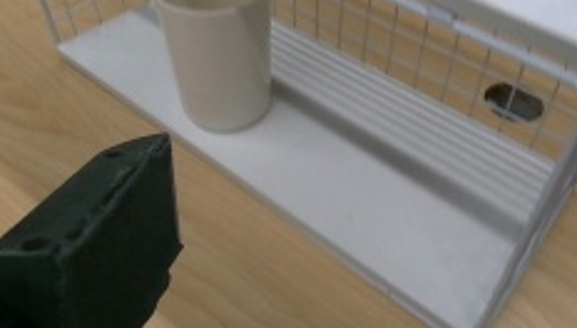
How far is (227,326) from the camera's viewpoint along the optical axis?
313mm

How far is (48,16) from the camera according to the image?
444mm

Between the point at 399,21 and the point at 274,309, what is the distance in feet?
0.987

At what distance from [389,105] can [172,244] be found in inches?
12.79

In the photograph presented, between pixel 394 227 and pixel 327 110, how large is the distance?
11.1 cm

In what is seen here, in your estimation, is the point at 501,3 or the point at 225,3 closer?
the point at 501,3

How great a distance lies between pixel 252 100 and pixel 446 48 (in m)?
0.199

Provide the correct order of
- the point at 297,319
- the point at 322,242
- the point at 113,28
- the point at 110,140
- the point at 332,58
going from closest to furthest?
the point at 297,319 → the point at 322,242 → the point at 110,140 → the point at 332,58 → the point at 113,28

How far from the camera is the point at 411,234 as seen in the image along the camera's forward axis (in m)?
0.323

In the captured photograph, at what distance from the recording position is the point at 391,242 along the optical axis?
1.052ft

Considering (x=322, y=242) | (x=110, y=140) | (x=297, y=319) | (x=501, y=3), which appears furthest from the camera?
(x=110, y=140)

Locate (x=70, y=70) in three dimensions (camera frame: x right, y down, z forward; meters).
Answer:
(-0.179, -0.078, 0.461)

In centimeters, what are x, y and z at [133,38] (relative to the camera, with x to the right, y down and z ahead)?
(-13.1, -10.7, 46.7)

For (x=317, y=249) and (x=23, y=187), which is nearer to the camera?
(x=317, y=249)

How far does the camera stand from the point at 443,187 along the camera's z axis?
346 millimetres

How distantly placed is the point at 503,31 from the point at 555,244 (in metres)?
0.213

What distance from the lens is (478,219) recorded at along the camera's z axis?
32.7 centimetres

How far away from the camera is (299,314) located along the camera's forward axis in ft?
1.030

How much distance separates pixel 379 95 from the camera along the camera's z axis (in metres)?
0.408

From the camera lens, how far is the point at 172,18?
0.316 meters

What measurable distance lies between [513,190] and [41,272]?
1.074ft

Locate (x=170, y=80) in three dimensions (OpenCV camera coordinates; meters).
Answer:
(-0.091, -0.066, 0.429)
